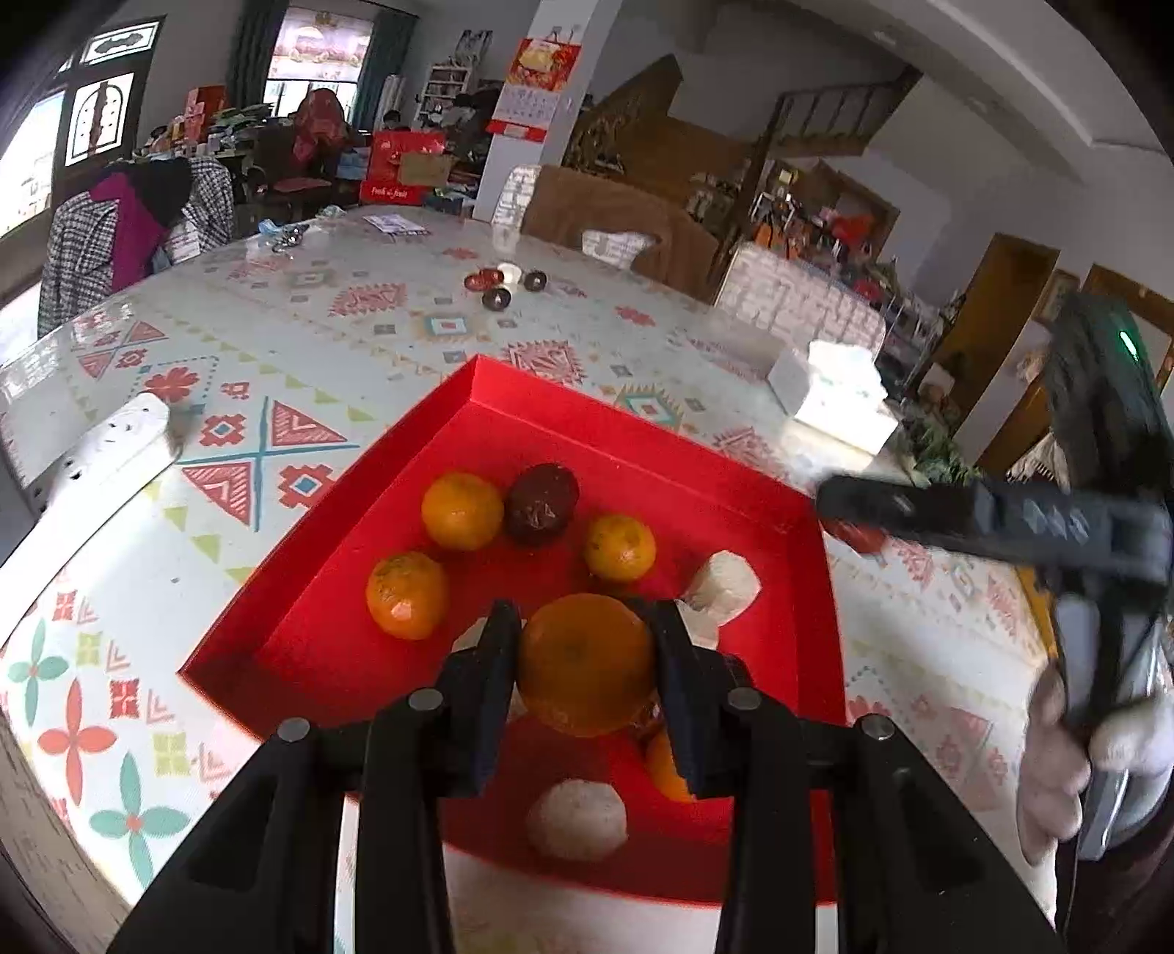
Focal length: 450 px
<question>Am I right that the dark wrinkled fruit at (x=541, y=503) is wider than 6cm? True or false?</question>
<answer>False</answer>
<question>the red tray at (x=734, y=478) or the large orange at (x=585, y=664) nearer to camera</question>
<answer>The large orange</answer>
